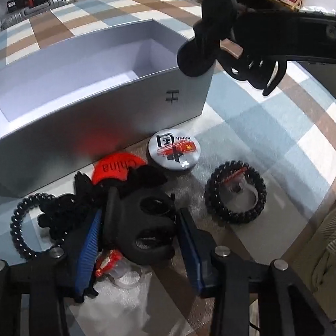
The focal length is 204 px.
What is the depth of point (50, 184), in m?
0.150
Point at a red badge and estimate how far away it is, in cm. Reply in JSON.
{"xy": [115, 166], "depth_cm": 15.1}
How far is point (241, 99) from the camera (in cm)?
19.8
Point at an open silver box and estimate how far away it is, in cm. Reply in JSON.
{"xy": [79, 110], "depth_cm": 11.1}
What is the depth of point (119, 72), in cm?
21.0
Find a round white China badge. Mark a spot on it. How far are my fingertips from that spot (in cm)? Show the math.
Where the fingertips would meet: at (138, 216), depth ≈ 13.1 cm
Round white China badge: at (174, 149), depth ≈ 15.7 cm
Forward = object depth − fingertip depth = 15.7 − 13.1 = 2.6 cm
Right of the fingertips ≈ 2.7 cm
Down from the fingertips ≈ -4.6 cm
Total distance = √(forward² + right² + down²) = √(2.6² + 2.7² + (-4.6)²) = 5.9 cm
